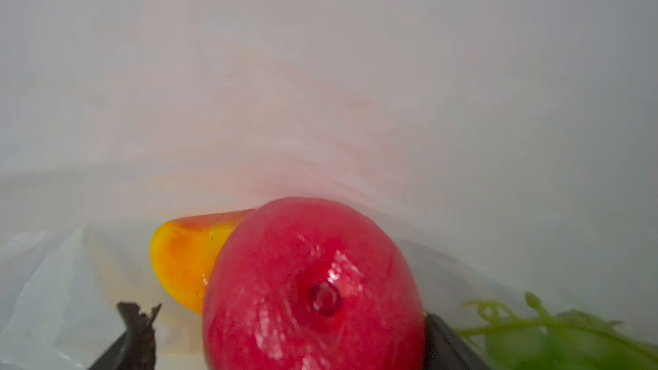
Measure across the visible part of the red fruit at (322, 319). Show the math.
True size ≈ 5.6 cm
Opposite edges: (202, 319), (424, 319)
Size in pixels = 424 − 202 = 222 px
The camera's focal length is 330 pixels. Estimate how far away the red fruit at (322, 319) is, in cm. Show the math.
Depth = focal length × true size ÷ size in pixels = 330 × 5.6 ÷ 222 = 8.3 cm
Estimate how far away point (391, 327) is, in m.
0.077
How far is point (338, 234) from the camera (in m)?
0.086
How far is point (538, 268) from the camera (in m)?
0.134
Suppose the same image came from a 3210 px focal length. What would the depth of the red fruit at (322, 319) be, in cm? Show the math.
Depth = focal length × true size ÷ size in pixels = 3210 × 5.6 ÷ 222 = 81.0 cm
